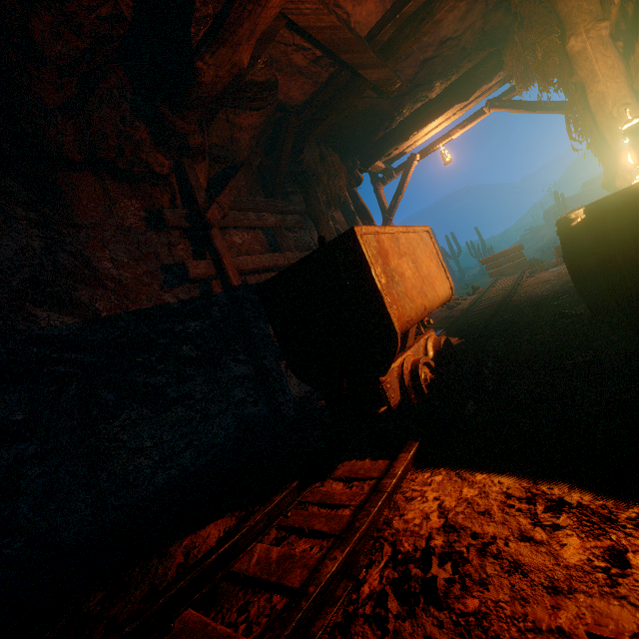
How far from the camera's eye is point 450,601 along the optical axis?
0.93 m

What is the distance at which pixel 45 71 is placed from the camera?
2.88 metres

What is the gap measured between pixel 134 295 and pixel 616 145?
18.9ft

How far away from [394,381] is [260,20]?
324 cm

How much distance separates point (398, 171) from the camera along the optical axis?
31.2 feet

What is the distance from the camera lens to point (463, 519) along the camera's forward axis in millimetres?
1216

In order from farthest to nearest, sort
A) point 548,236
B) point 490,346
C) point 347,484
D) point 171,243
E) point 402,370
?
point 548,236 > point 171,243 > point 490,346 > point 402,370 > point 347,484

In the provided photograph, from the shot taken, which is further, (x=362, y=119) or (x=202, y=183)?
(x=362, y=119)

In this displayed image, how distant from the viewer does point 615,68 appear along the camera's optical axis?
342 cm

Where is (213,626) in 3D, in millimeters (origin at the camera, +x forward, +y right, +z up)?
(1240, -413, -1192)

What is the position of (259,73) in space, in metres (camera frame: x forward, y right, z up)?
(4.14, -0.78, 3.19)

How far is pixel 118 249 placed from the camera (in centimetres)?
368

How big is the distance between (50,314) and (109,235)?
1.04 metres

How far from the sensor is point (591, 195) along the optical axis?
97.7ft

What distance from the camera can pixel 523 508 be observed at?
45.3 inches

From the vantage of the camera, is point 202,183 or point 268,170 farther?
point 268,170

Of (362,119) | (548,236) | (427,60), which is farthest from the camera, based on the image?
(548,236)

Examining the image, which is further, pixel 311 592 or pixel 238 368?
pixel 238 368

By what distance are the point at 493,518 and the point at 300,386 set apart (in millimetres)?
4636

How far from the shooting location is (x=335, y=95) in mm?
5082

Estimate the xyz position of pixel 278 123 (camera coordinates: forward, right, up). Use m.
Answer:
(5.41, -0.70, 3.32)

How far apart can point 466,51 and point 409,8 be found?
203 centimetres

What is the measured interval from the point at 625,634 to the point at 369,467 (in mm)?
1395
